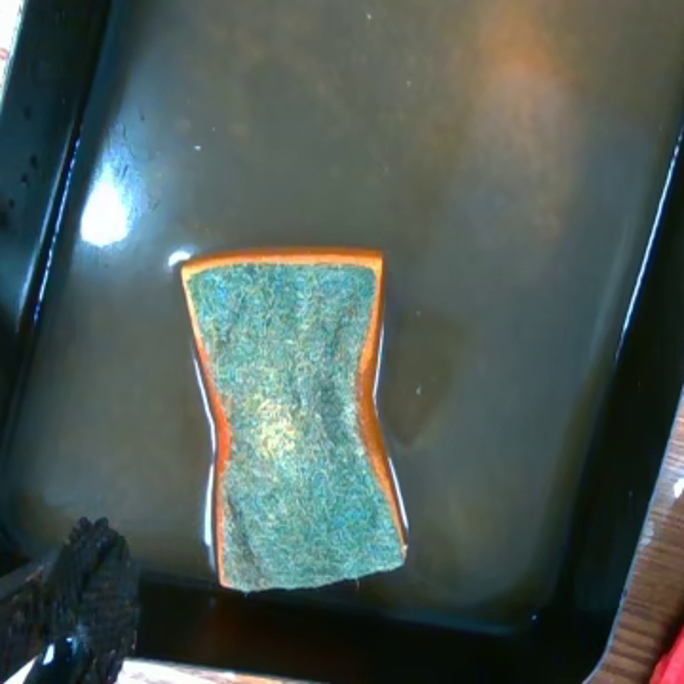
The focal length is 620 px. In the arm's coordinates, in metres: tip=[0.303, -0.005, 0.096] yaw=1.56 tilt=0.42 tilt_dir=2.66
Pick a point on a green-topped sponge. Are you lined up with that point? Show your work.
Green-topped sponge: pixel (295, 418)
Going straight down, the gripper lands at: (374, 436)
Gap right in the picture ≈ -0.022 m
Gap up in the picture ≈ 0.007 m
Picture right, in the arm's axes = (cos(yaw), sin(yaw)) = (cos(1.56), sin(1.56)) = (0.011, 1.000)
Picture up, in the arm's axes = (-sin(yaw), cos(yaw)) = (-1.000, 0.011)
Move = gap right × picture right + gap up × picture up = -0.022 × (0.011, 1.000) + 0.007 × (-1.000, 0.011) = (-0.007, -0.022) m
New position = tip + move = (0.303, -0.005) + (-0.007, -0.022) = (0.296, -0.027) m
Length of the move = √((-0.007)² + (-0.022)²) = 0.023 m
Lined up (within 0.02 m)? 0.023 ≥ 0.02, so no
